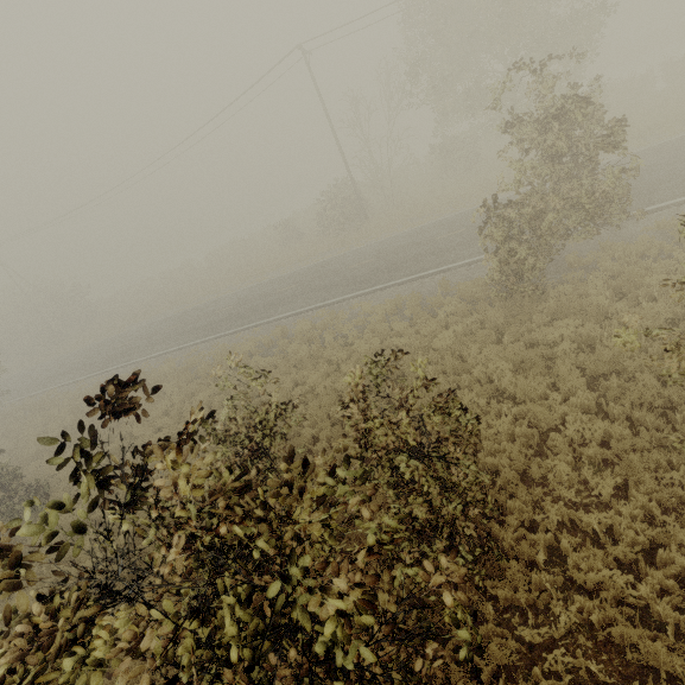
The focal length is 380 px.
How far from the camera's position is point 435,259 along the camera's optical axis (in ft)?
56.9

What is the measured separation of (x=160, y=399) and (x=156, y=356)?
705 cm

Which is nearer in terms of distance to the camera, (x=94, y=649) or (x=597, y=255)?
(x=94, y=649)

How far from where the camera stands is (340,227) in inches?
1118

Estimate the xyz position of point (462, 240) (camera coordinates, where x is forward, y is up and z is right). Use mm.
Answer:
(17730, 4799, 5588)

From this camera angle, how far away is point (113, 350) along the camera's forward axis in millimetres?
28641

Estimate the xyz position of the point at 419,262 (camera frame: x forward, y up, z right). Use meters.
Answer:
(17.76, 3.75, 3.60)

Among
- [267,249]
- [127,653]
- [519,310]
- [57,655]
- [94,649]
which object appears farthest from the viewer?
[267,249]

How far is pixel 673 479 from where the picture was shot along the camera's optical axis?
617 cm

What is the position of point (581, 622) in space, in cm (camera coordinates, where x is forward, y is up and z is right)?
(546, -393, 335)

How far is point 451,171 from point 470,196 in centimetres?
881

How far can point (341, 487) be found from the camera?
2841 millimetres

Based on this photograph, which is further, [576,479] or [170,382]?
[170,382]

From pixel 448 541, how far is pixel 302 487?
4.06 meters

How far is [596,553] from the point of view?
18.8 feet

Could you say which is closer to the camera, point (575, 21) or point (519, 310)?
point (519, 310)

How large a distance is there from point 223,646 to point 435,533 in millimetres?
3995

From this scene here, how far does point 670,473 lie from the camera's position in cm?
645

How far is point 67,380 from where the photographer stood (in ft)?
90.2

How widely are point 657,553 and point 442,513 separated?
3337mm

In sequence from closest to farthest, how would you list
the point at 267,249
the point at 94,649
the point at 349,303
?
the point at 94,649 → the point at 349,303 → the point at 267,249
